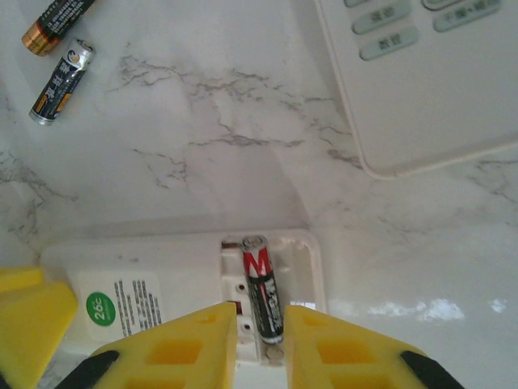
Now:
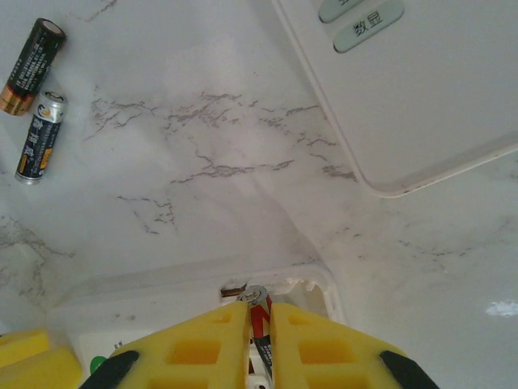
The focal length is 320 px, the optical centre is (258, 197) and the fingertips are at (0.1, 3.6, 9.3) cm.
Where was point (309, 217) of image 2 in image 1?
[309, 189]
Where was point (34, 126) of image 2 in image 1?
[61, 69]
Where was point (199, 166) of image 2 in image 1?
[219, 133]
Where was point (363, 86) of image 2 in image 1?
[377, 90]
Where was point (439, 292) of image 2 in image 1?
[402, 260]
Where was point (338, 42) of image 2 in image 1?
[364, 51]
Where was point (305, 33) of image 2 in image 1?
[339, 39]
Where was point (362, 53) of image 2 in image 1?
[381, 63]
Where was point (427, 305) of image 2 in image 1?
[392, 269]
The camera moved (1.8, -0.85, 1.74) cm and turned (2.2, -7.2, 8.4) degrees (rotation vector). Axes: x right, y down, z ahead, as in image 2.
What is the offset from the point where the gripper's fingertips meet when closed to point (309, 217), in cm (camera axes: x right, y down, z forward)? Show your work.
Same point in image 1: (309, 189)
Lens distortion: small
Corrected for the turn = (309, 189) rotated by (-2.2, 7.2, -8.4) degrees = (350, 191)
Shift in x = 350 - 309 = 41 px
Pixels from centre = 350 - 258 = 92 px
Depth = (focal length * move right - pixels from centre * move ahead) / shift = (320 * 1.8 - 92 * 1.74) / 41 = (576 - 160.08) / 41 = 415.92 / 41 = 10.1 cm
Right of the camera = (x - centre x) * depth / focal length = (309 - 258) * 10.1 / 320 = 1.6 cm
Down from the camera = (y - centre y) * depth / focal length = (217 - 197) * 10.1 / 320 = 0.6 cm
From the fingertips = (right, down, depth) - fingertips = (1.6, 0.6, 10.1) - (0.1, 3.6, 9.3) = (1.5, -3.0, 0.8) cm
Is that point where the fingertips would close? no
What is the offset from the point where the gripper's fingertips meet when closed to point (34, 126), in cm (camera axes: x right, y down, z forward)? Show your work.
Same point in image 1: (61, 69)
Lens distortion: small
Corrected for the turn = (61, 69) rotated by (-2.2, 7.2, -8.4) degrees = (101, 116)
Shift in x = 101 - 34 = 67 px
Pixels from centre = 101 - 258 = -157 px
Depth = (focal length * move right - pixels from centre * move ahead) / shift = (320 * 1.8 - (-157) * 1.74) / 67 = (576 - (-273.18)) / 67 = 849.18 / 67 = 12.7 cm
Right of the camera = (x - centre x) * depth / focal length = (34 - 258) * 12.7 / 320 = -8.9 cm
Down from the camera = (y - centre y) * depth / focal length = (126 - 197) * 12.7 / 320 = -2.8 cm
From the fingertips = (right, down, depth) - fingertips = (-8.9, -2.8, 12.7) - (0.1, 3.6, 9.3) = (-9.0, -6.4, 3.4) cm
Is that point where the fingertips would close? no
